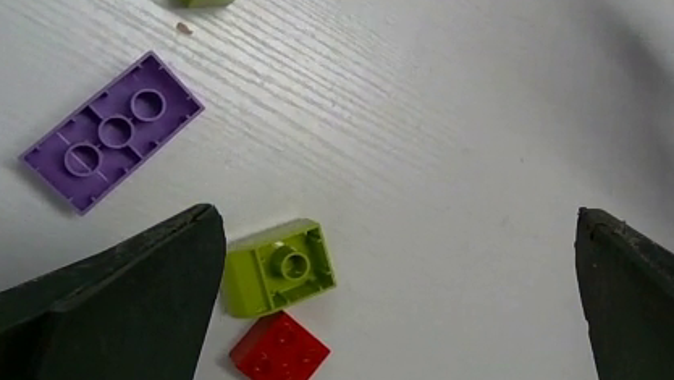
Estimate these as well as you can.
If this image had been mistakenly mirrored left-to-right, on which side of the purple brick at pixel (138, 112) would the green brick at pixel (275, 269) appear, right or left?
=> left
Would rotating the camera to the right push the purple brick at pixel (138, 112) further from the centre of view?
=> yes
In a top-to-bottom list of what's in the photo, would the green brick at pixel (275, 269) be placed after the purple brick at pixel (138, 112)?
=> yes
